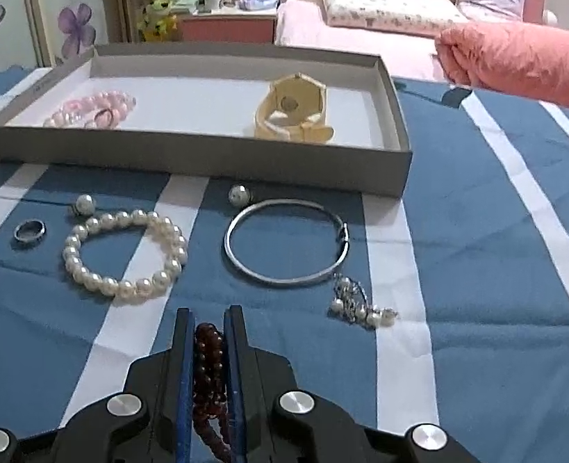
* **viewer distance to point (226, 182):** 28 centimeters
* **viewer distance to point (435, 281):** 22 centimeters
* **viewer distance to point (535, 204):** 29 centimeters
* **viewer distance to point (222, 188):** 28 centimeters
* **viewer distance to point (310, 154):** 26 centimeters
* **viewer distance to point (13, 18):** 118 centimeters
